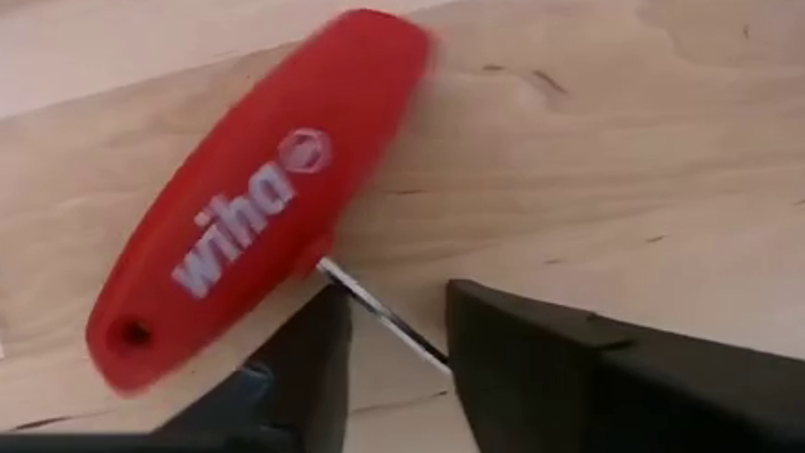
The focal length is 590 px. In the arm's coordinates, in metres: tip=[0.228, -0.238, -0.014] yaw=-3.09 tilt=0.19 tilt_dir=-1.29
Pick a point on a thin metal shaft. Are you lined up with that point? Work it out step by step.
Thin metal shaft: at (327, 267)
Going straight down, the gripper lands at: (397, 311)
Offset right in the picture ≈ -0.014 m
Offset up in the picture ≈ 0.009 m
Picture right, in the arm's axes = (cos(yaw), sin(yaw)) = (cos(-3.09), sin(-3.09)) = (-0.999, -0.052)
Picture up, in the arm's axes = (-sin(yaw), cos(yaw)) = (0.052, -0.999)
Move = offset right × picture right + offset up × picture up = -0.014 × (-0.999, -0.052) + 0.009 × (0.052, -0.999) = (0.014, -0.008) m
New position = tip + move = (0.228, -0.238) + (0.014, -0.008) = (0.242, -0.246) m
Length of the move = √(0.014² + (-0.008)²) = 0.016 m
Lined up (within 0.02 m)? 0.016 < 0.02, so yes
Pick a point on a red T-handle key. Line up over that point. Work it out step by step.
Red T-handle key: at (234, 231)
Going straight down, the gripper lands at: (397, 311)
Offset right in the picture ≈ -0.027 m
Offset up in the picture ≈ 0.017 m
Picture right, in the arm's axes = (cos(yaw), sin(yaw)) = (cos(-3.09), sin(-3.09)) = (-0.999, -0.052)
Picture up, in the arm's axes = (-sin(yaw), cos(yaw)) = (0.052, -0.999)
Move = offset right × picture right + offset up × picture up = -0.027 × (-0.999, -0.052) + 0.017 × (0.052, -0.999) = (0.028, -0.016) m
New position = tip + move = (0.228, -0.238) + (0.028, -0.016) = (0.256, -0.254) m
Length of the move = √(0.028² + (-0.016)²) = 0.032 m
Already lined up (within 0.02 m)? 0.032 ≥ 0.02, so no
